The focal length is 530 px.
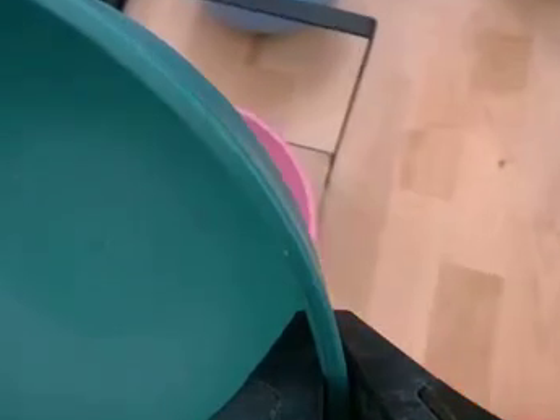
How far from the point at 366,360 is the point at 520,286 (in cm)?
35.5

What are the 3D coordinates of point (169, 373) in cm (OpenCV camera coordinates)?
(-2.9, 4.4, 13.7)

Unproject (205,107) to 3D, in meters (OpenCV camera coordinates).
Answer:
(-0.010, -0.014, 0.073)

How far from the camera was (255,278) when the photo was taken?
11.7 cm

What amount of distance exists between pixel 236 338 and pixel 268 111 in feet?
1.080

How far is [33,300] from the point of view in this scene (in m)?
0.142

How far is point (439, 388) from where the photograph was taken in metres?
0.068

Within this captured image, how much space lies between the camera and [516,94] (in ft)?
1.462

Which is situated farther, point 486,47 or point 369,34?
point 486,47

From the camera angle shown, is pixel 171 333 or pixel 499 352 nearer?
pixel 171 333

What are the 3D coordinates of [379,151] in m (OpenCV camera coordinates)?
(0.080, -0.046, 0.425)

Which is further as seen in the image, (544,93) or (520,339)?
(544,93)

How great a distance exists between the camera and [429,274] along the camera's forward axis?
39.0 centimetres

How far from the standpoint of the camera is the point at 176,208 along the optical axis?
0.121 m

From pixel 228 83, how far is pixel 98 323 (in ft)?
1.083

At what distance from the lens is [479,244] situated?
399mm

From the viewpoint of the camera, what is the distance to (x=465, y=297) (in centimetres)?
38.5

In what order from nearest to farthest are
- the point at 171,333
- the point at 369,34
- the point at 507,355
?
1. the point at 171,333
2. the point at 369,34
3. the point at 507,355

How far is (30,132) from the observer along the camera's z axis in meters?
0.120

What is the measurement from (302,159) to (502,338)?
20.1 cm

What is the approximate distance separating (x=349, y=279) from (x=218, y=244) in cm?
27.9

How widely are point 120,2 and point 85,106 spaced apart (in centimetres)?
39.8

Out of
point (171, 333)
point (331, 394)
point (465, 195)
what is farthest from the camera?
point (465, 195)
